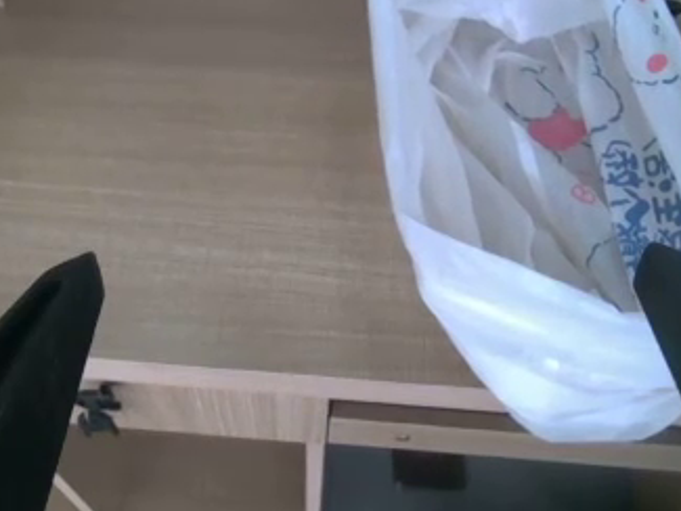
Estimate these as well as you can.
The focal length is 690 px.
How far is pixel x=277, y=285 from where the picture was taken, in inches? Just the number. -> 17.0
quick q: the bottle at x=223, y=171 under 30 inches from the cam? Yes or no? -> Bottle not found.
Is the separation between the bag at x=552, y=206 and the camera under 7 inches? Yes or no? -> No.
